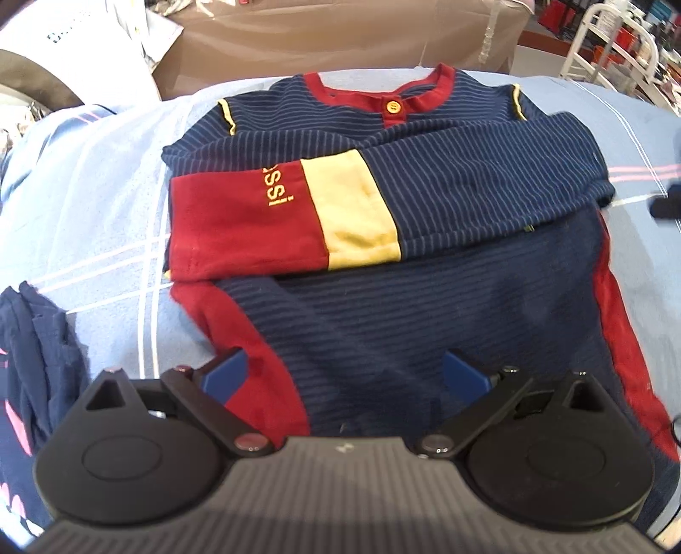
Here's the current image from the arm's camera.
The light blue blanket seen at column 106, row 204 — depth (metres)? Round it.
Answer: 0.20
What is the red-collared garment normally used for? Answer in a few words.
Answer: Wearing on the upper body
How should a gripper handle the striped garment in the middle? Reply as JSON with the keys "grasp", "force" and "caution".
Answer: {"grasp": "pinch a layer of fabric at an edge", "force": "gentle but firm enough not to slip", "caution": "avoid catching the sheet underneath or pulling on the button"}
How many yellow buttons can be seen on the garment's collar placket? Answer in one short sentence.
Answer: There is one yellow button on the placket.
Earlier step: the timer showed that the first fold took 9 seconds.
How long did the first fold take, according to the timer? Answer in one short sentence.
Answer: The first fold took 9 seconds.
